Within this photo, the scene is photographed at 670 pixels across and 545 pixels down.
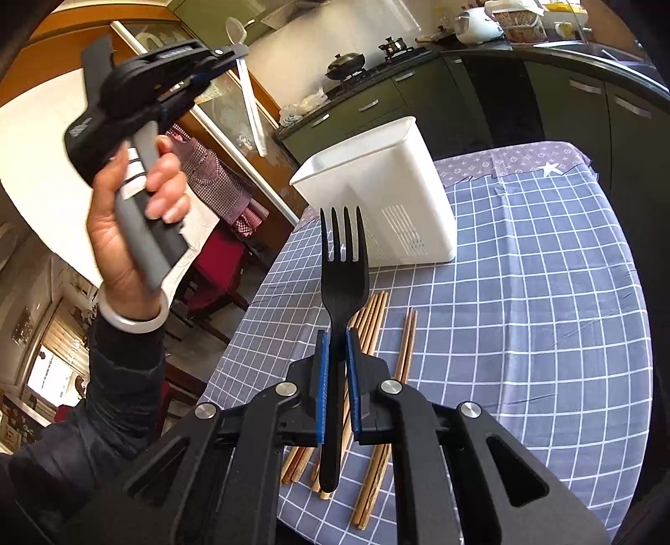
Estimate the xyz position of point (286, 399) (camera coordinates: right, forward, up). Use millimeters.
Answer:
(-15, 74, -38)

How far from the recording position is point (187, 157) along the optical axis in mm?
1090

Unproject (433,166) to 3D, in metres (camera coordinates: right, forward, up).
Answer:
(0.097, 0.221, 0.107)

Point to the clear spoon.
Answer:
(251,105)

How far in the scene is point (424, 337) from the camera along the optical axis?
0.824 ft

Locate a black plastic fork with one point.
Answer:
(342,277)

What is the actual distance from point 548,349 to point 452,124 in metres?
1.840

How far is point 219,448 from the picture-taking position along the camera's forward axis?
0.060 m

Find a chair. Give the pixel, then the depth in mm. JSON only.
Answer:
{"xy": [218, 268], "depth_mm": 1345}

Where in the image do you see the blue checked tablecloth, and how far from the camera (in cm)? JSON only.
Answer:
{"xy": [524, 315], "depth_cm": 19.6}

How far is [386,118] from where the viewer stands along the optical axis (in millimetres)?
1476

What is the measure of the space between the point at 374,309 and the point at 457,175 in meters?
0.271

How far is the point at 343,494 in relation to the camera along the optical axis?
0.185 meters

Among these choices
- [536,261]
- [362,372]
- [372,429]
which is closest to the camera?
[372,429]

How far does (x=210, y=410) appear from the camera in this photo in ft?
0.217

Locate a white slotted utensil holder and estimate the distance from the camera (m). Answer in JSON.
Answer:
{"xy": [402, 185], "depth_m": 0.221}

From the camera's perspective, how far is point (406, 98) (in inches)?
53.19

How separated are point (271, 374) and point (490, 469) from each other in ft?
1.129

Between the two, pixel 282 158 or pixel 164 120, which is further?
pixel 282 158

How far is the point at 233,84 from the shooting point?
1371 mm

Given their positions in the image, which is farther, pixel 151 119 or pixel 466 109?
pixel 466 109

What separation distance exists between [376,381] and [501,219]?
296 mm
